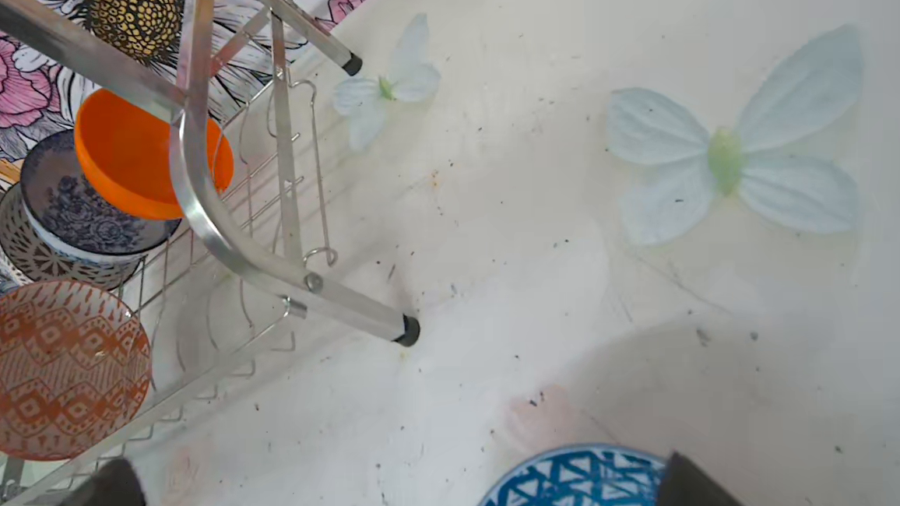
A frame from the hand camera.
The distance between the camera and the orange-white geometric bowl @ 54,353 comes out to 0.388 meters.
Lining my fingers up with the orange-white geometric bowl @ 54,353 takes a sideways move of 0.249 meters to the left.
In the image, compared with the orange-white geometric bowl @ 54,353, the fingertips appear lower.
